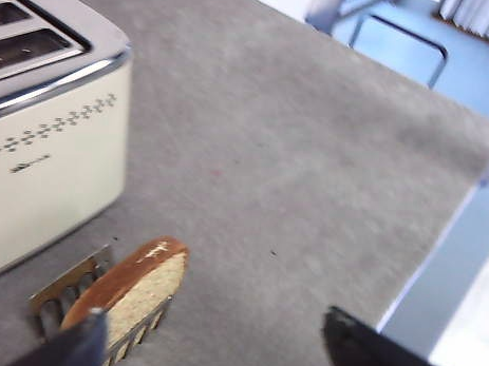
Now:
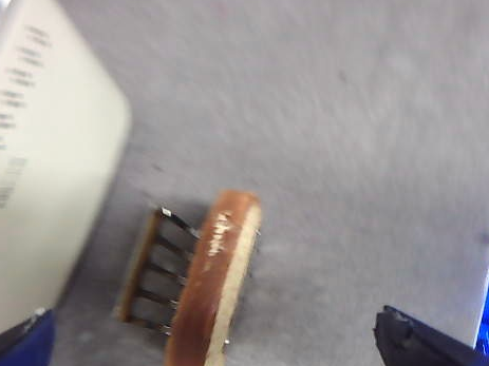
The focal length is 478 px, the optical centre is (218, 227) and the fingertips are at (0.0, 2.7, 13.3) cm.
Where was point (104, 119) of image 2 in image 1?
[104, 181]
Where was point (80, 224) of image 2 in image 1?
[38, 238]
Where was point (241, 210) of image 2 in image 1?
[177, 251]
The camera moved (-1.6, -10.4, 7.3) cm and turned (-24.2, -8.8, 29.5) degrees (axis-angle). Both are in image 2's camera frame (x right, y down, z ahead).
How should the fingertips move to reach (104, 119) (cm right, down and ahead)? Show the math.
Match in image 1: (104, 181)
Lens distortion: small
Corrected for the turn = (104, 181) rotated by (24.2, 8.8, -29.5) degrees = (106, 22)
Disparity in y = 22 - 119 = -97 px
Pixels from centre = 22 - 227 = -205 px
Depth = (focal length * move down - pixels from centre * move ahead) / disparity = (478 * (-10.4) - (-205) * 7.3) / (-97) = (-4971.2 - (-1496.5)) / (-97) = -3474.7 / (-97) = 35.8 cm
Right of the camera = (x - centre x) * depth / focal length = (104 - 218) * 35.8 / 478 = -8.5 cm
Down from the camera = (y - centre y) * depth / focal length = (119 - 227) * 35.8 / 478 = -8.1 cm
From the fingertips = (right, down, depth) - fingertips = (-8.5, -8.1, 35.8) - (0.0, 2.7, 13.3) = (-8.5, -10.8, 22.5) cm
If I closed now, would that point be between the fingertips? no
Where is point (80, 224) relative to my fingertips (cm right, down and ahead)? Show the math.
Match in image 1: (38, 238)
Lens distortion: small
Corrected for the turn = (38, 238) rotated by (24.2, 8.8, -29.5) degrees = (87, 111)
Disparity in y = 111 - 224 = -113 px
Pixels from centre = 111 - 227 = -116 px
Depth = (focal length * move down - pixels from centre * move ahead) / disparity = (478 * (-10.4) - (-116) * 7.3) / (-113) = (-4971.2 - (-846.8)) / (-113) = -4124.4 / (-113) = 36.5 cm
Right of the camera = (x - centre x) * depth / focal length = (80 - 218) * 36.5 / 478 = -10.5 cm
Down from the camera = (y - centre y) * depth / focal length = (224 - 227) * 36.5 / 478 = -0.2 cm
From the fingertips = (right, down, depth) - fingertips = (-10.5, -0.2, 36.5) - (0.0, 2.7, 13.3) = (-10.5, -2.9, 23.2) cm
If I closed now, would that point be between the fingertips? no
